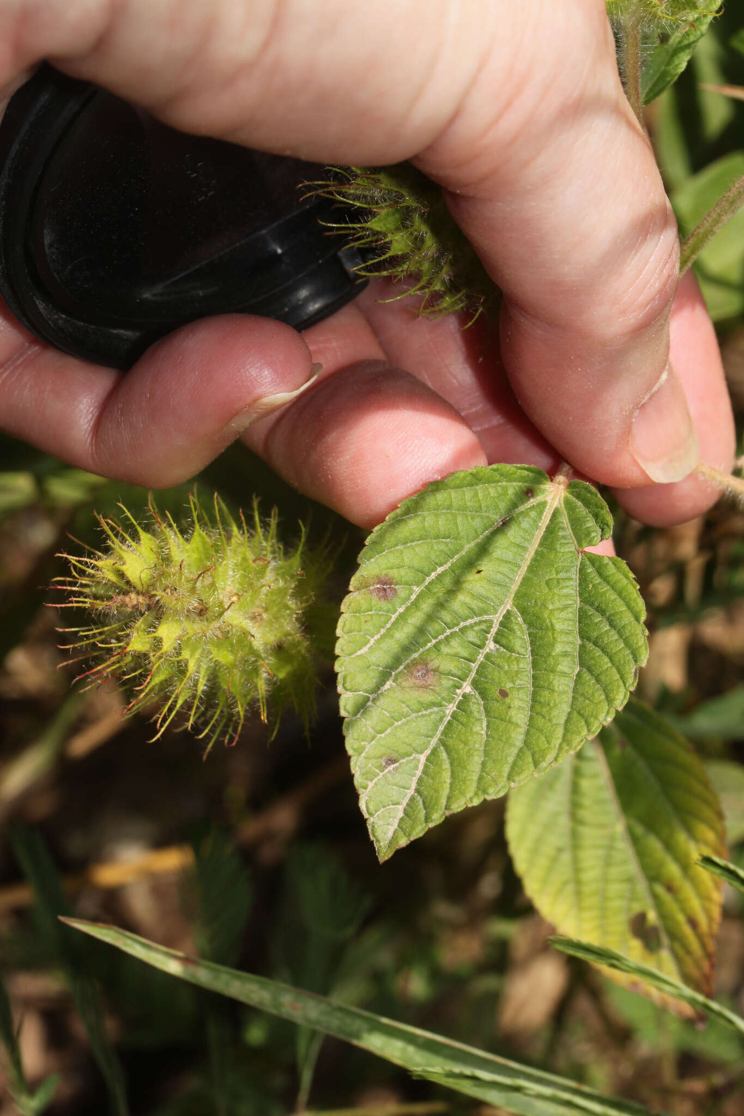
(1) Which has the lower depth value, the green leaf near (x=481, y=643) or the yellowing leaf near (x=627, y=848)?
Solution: the green leaf
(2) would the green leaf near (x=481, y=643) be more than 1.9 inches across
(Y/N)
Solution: N
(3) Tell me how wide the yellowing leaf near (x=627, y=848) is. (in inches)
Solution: about 1.0 inches
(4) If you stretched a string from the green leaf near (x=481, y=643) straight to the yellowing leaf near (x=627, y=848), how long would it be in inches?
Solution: about 1.8 inches
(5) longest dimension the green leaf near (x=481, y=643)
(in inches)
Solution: about 1.7 inches
